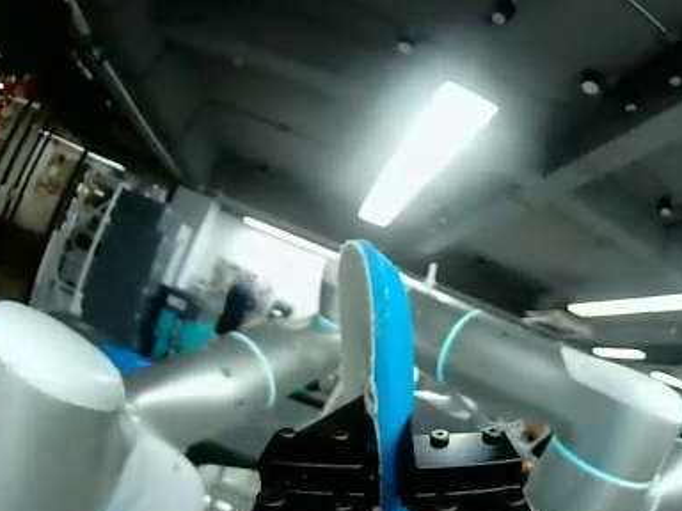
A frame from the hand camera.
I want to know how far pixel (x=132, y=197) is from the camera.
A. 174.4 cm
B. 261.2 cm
A

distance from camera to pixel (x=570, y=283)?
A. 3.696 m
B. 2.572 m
A

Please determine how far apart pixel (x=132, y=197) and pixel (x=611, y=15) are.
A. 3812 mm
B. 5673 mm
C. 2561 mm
C

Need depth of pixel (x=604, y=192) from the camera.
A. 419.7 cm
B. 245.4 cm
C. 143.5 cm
B

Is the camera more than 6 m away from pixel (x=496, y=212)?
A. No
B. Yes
A

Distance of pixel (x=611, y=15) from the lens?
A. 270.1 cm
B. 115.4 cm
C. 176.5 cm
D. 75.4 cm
B

